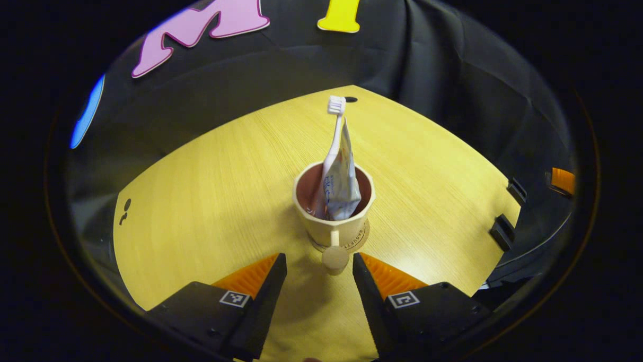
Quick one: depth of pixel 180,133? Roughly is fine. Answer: approx. 14 inches
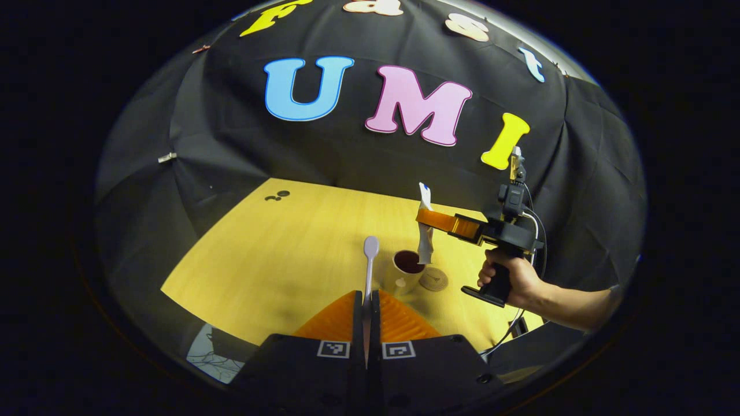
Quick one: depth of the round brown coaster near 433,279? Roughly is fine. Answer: approx. 17 inches
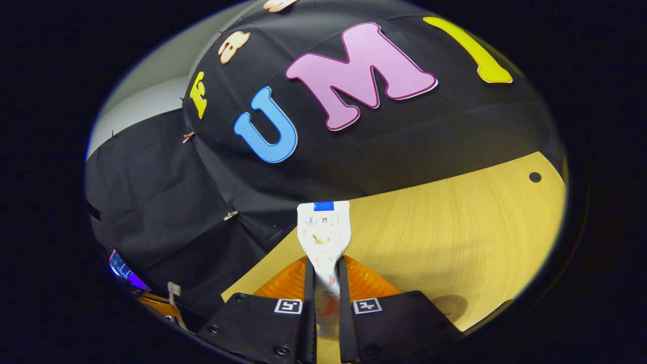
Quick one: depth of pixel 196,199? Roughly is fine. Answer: approx. 30 inches
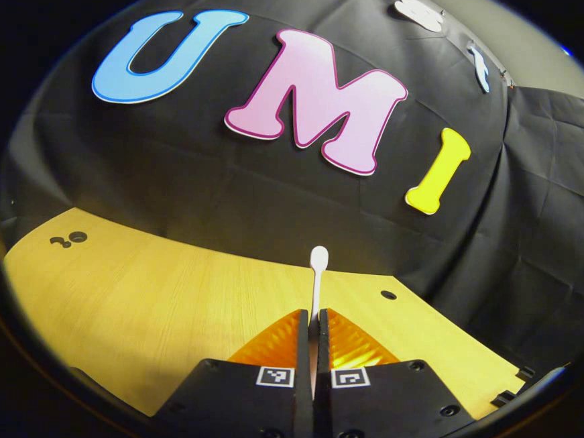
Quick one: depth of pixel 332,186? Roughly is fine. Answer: approx. 19 inches
